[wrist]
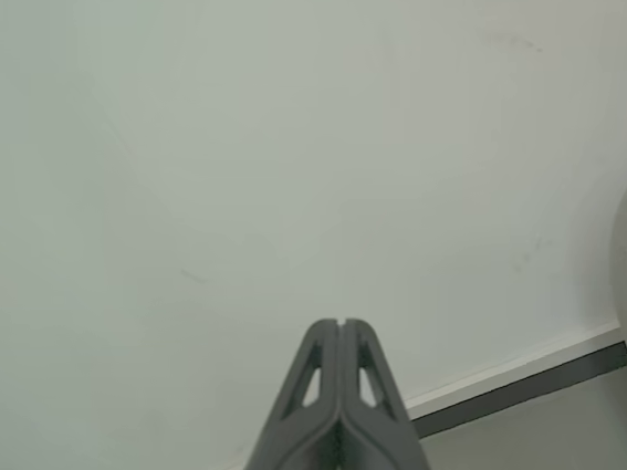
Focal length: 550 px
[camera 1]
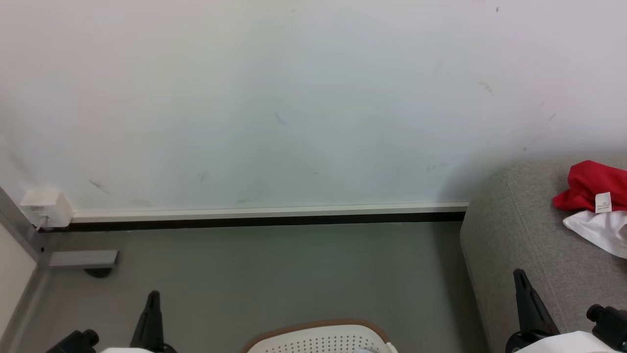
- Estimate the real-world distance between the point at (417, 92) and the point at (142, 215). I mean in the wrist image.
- Approx. 32.8 cm
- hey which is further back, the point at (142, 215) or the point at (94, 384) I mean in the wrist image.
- The point at (94, 384)
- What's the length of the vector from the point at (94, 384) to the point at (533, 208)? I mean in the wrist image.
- Approx. 61.8 cm
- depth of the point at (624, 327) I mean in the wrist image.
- Approx. 45.8 cm
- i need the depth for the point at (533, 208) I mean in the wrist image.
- Approx. 58.3 cm
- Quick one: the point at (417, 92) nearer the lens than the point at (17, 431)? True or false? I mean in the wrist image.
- True
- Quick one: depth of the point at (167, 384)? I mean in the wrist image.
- Approx. 73.8 cm
